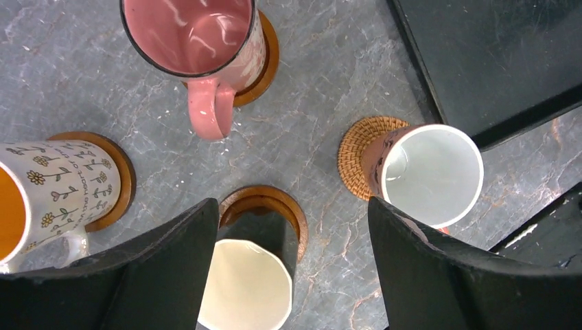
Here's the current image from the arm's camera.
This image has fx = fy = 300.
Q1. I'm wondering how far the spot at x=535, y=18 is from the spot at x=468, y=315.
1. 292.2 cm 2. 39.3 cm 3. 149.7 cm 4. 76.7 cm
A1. 2

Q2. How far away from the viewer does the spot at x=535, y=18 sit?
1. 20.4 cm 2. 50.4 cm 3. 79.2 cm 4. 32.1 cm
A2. 4

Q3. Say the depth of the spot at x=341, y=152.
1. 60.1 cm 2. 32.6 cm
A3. 2

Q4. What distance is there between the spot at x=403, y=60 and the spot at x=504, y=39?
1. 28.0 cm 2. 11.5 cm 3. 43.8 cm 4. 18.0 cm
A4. 2

